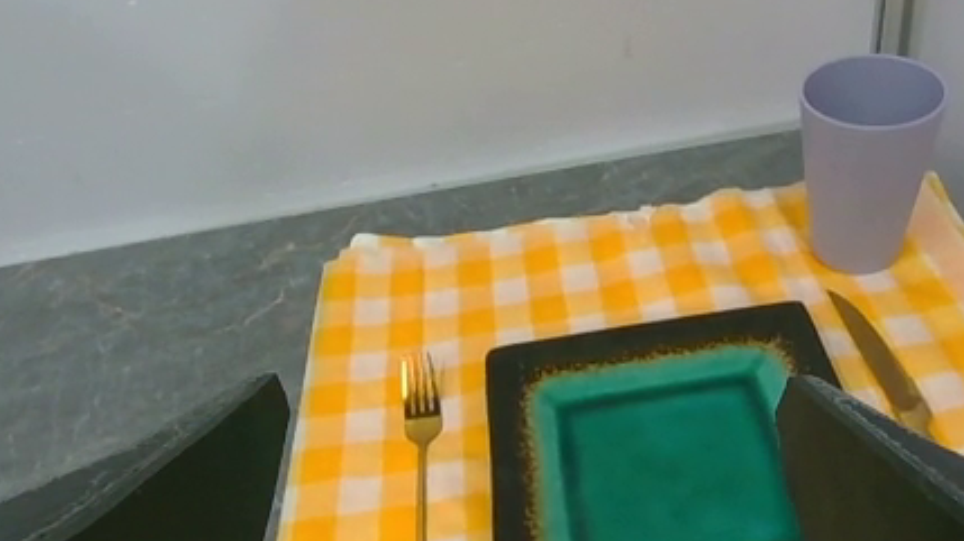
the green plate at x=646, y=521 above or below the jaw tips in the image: Below
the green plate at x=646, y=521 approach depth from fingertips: 12 centimetres
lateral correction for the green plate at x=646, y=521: Right
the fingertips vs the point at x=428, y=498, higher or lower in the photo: Higher
